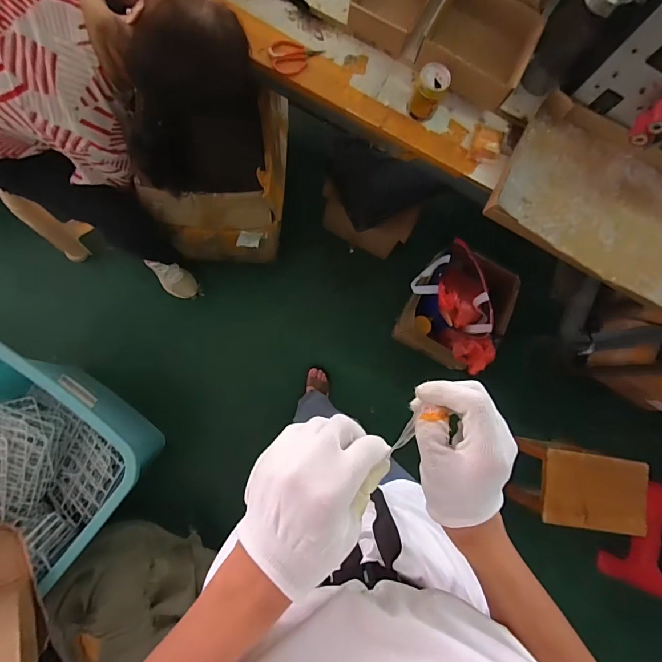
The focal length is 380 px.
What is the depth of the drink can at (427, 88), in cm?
76.5
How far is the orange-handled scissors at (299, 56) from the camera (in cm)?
78.3
